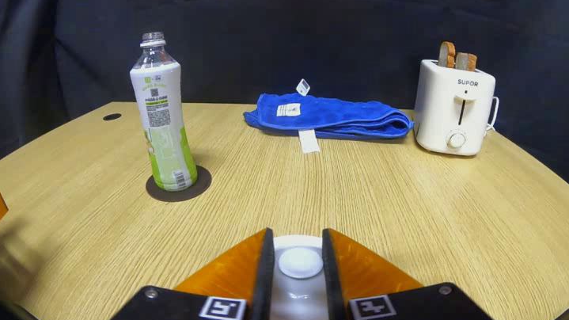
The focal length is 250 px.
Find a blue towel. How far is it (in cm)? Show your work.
Pixel: (342, 119)
Endpoints: (255, 109), (412, 126)
Apparent span = sqrt((412 - 255)^2 + (126 - 109)^2) = 158 px
Actual span: about 32.7 cm
Depth = focal length * actual span / apparent span = 250 * 32.7 / 158 = 51.7 cm
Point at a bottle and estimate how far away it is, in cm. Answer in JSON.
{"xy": [155, 74], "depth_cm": 23.7}
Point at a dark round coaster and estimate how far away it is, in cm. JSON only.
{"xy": [166, 196], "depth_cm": 29.1}
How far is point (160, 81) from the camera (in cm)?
24.4
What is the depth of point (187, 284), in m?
0.079
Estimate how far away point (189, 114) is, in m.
0.614
